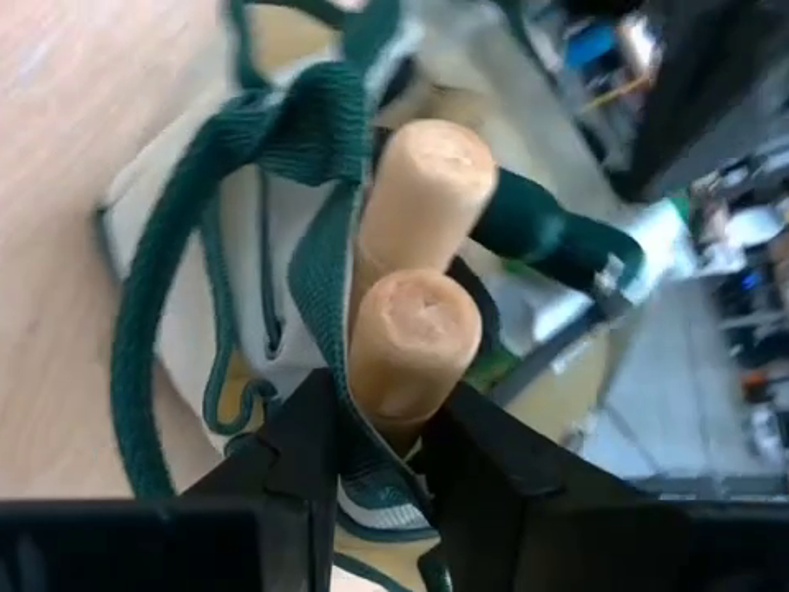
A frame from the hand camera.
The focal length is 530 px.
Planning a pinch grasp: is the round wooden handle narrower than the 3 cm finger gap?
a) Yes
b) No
a) Yes

